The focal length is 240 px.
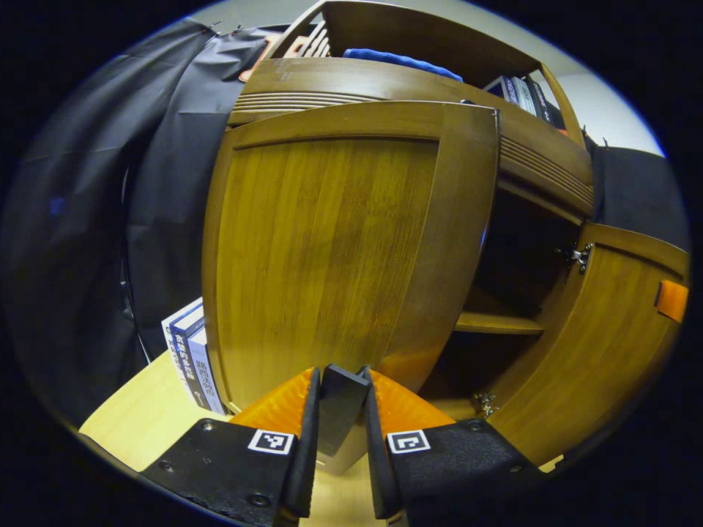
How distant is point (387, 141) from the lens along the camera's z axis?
12.3cm

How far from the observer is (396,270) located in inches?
5.33

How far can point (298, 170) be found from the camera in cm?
15.9

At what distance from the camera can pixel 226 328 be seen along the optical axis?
24.4 centimetres

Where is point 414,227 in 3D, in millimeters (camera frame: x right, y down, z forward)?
(36, -23, 126)

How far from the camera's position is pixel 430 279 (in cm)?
12.5

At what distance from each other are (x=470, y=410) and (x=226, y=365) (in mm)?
510

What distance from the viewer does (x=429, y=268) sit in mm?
124

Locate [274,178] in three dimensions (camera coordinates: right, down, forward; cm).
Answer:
(-6.3, -7.9, 17.3)

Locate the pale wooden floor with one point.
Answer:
[140, 421]

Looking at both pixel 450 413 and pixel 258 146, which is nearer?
pixel 258 146

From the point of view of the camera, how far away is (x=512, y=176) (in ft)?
0.70

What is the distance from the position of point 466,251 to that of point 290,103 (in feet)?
0.80

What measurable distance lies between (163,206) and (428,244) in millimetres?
620

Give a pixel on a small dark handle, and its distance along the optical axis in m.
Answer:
[340,406], 0.116 m

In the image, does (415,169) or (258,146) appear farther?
(258,146)

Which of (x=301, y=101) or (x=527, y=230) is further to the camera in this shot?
(x=527, y=230)

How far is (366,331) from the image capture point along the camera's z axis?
0.15 m

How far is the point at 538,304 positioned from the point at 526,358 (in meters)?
0.12
